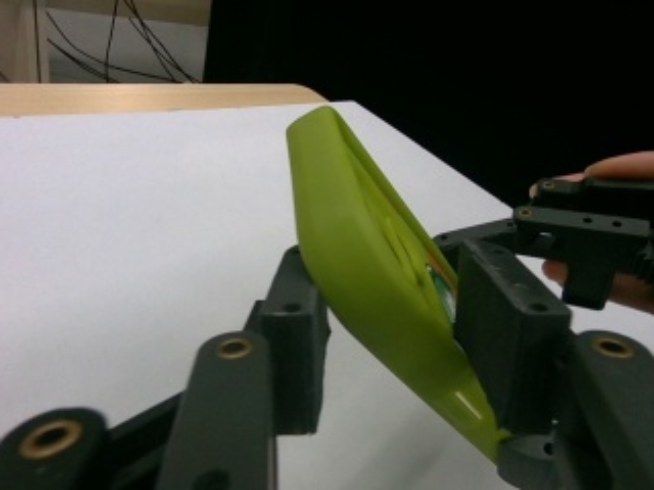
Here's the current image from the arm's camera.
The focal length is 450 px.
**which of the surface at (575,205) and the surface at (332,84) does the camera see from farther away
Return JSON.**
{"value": "surface at (332,84)"}

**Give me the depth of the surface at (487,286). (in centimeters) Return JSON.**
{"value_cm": 7.8}

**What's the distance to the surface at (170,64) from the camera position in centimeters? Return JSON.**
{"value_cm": 202.3}

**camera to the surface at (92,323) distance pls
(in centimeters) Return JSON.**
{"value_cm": 22.9}

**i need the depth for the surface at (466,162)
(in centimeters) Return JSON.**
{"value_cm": 111.6}

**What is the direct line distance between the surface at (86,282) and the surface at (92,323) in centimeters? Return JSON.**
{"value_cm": 2.9}

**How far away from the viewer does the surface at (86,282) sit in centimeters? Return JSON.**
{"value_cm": 24.7}

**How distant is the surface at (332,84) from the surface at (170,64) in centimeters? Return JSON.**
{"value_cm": 103.0}

